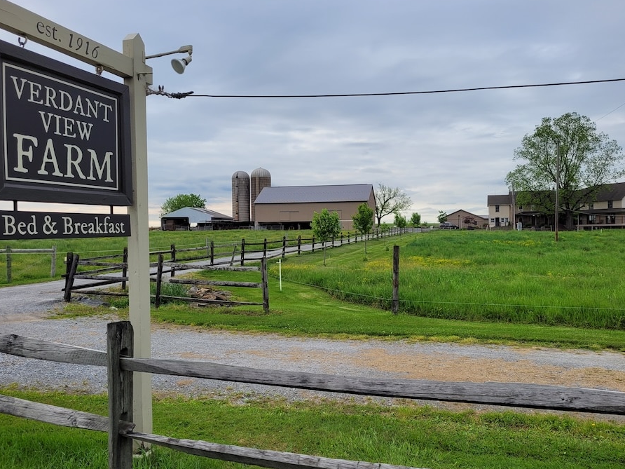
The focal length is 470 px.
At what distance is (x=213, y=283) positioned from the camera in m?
12.7

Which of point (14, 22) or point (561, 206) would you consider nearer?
point (14, 22)

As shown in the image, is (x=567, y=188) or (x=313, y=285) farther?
(x=567, y=188)

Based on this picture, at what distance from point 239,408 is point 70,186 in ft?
10.6

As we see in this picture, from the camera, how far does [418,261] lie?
941 inches

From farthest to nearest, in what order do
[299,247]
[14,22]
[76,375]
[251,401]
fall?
[299,247] → [76,375] → [251,401] → [14,22]

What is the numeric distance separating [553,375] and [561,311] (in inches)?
197

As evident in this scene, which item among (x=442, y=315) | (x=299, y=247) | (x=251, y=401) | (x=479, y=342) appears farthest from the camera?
(x=299, y=247)

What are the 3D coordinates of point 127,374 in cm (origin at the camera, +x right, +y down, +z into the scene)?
(-132, 101, 337)

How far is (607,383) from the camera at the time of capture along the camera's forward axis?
634 cm

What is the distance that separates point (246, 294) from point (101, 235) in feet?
39.9

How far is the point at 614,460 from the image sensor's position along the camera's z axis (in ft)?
13.4

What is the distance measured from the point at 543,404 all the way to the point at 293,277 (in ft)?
55.1

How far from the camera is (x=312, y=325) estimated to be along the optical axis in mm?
10320

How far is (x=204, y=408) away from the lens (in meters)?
5.45

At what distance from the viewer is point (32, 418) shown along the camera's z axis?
368 cm

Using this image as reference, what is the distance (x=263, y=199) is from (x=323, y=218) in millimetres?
48314

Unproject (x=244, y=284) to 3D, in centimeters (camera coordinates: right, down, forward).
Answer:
(-185, 138, 1273)

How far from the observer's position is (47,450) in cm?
410

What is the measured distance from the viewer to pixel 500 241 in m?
37.6

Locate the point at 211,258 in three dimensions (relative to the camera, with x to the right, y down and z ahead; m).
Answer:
(-5.00, 1.19, 23.32)

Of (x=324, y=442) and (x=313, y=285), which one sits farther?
(x=313, y=285)

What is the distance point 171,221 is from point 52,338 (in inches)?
2901
